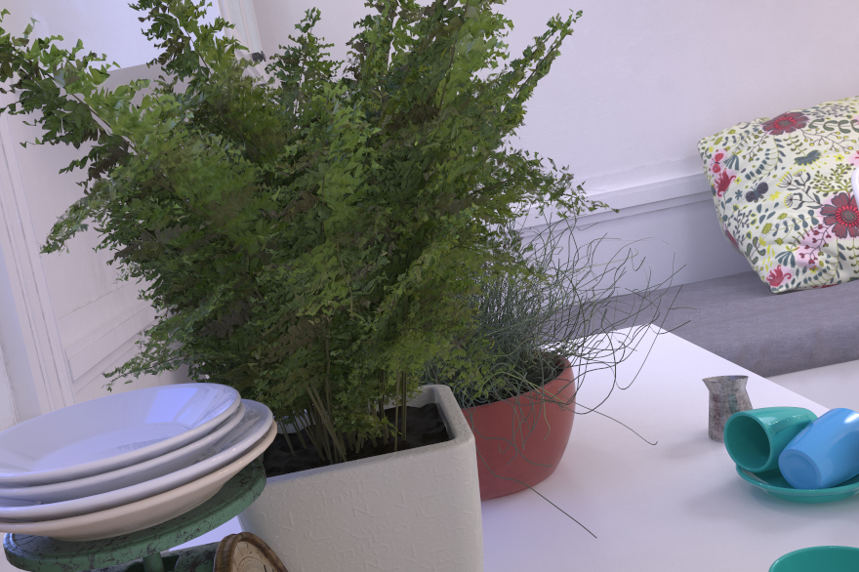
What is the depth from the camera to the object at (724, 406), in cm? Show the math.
Edges: (722, 375), (722, 441)
Physical size parallel to the image plane ≈ 7.1 cm
Size in the image = 441 − 375 = 66 px
Focal length ≈ 870 px
Distance = focal length × physical size ÷ size in the image = 870 × 7.1 ÷ 66 = 93.6 cm
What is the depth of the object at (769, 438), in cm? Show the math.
Edges: (724, 428), (817, 418)
Physical size parallel to the image plane ≈ 8.6 cm
Size in the image = √((817 − 724)² + (428 − 418)²) = 94 px
Distance = focal length × physical size ÷ size in the image = 870 × 8.6 ÷ 94 = 79.6 cm
